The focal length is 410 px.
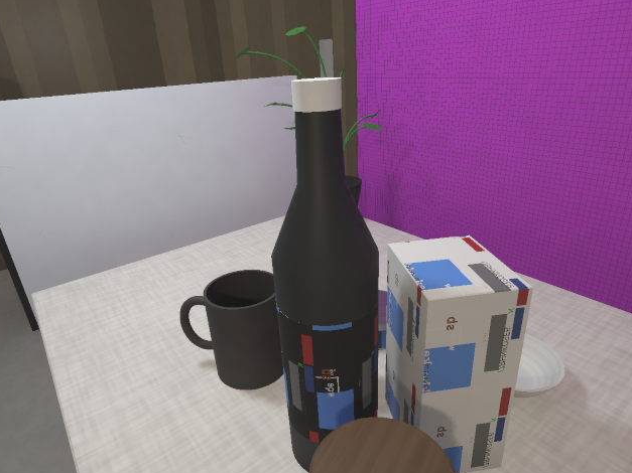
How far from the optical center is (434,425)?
0.306m

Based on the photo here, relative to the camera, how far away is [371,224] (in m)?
0.826

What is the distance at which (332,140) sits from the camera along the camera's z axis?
250 mm

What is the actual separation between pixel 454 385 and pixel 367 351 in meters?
0.065

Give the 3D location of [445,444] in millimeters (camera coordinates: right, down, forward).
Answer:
(98, 159, 316)

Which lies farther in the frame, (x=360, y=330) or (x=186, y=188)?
(x=186, y=188)

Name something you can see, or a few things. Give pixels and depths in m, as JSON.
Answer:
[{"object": "box", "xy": [455, 345], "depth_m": 0.279}, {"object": "bottle", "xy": [325, 281], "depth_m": 0.260}, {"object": "mug", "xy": [240, 328], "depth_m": 0.398}]

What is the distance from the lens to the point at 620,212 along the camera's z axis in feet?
1.957

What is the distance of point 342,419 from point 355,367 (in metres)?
0.046

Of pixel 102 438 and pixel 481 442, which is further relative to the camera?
pixel 102 438

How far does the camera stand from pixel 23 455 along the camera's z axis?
1.480 m

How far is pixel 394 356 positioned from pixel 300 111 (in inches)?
8.82

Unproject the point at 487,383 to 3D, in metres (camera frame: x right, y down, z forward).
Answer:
(0.123, 0.106, 0.296)

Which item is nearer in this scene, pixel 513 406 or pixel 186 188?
pixel 513 406

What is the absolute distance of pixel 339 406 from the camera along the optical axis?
301mm

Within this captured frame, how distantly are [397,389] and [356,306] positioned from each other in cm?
12.9

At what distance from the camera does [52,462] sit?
1.447 m

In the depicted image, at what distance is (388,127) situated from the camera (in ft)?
2.943
